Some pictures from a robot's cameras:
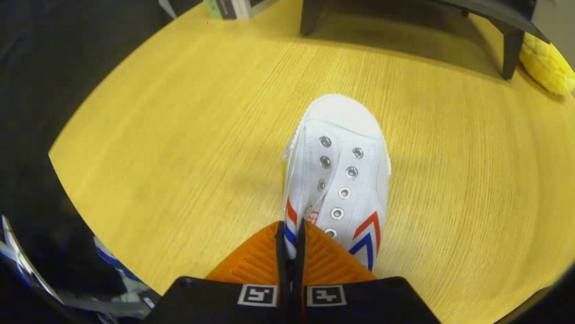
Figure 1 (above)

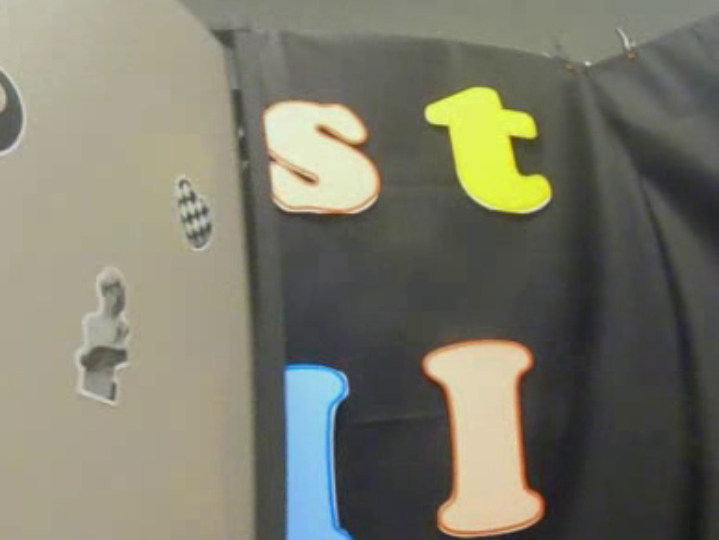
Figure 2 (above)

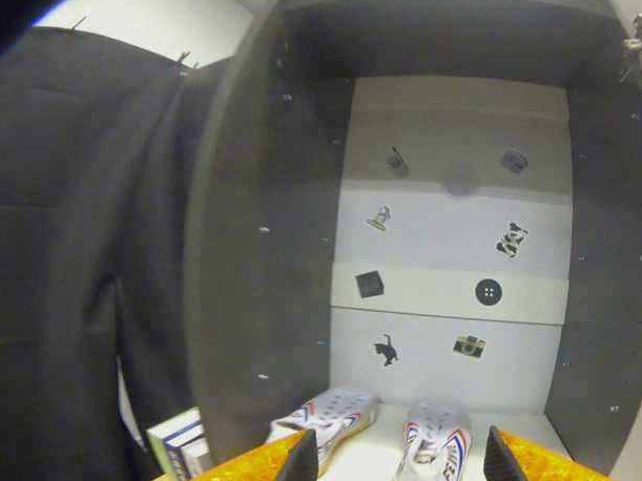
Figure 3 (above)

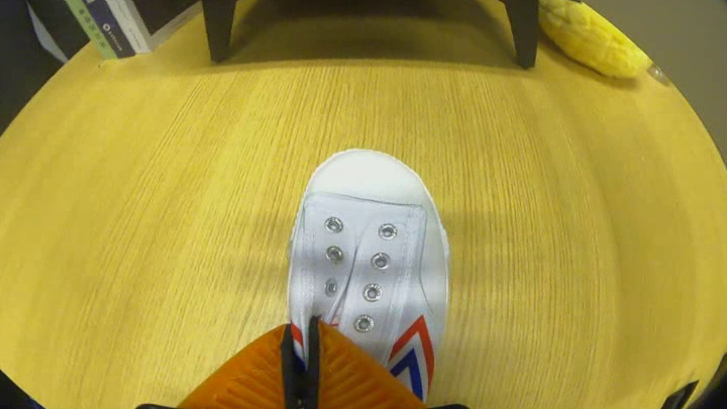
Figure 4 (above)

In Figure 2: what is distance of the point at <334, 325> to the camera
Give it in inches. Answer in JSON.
{"answer_in": 44.2}

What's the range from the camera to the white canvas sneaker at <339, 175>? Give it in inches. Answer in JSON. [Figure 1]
{"answer_in": 5.8}

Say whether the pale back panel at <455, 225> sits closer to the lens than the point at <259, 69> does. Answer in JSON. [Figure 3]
{"answer": false}

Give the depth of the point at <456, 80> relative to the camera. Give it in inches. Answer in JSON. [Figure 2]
{"answer_in": 53.7}

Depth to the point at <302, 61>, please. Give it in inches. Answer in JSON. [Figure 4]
{"answer_in": 12.0}

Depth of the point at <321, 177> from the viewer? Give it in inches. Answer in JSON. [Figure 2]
{"answer_in": 48.8}

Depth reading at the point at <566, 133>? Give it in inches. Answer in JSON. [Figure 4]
{"answer_in": 9.6}

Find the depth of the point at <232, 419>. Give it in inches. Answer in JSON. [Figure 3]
{"answer_in": 13.1}

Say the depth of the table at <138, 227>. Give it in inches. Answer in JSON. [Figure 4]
{"answer_in": 8.2}

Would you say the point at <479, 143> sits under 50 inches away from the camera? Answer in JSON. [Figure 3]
{"answer": true}

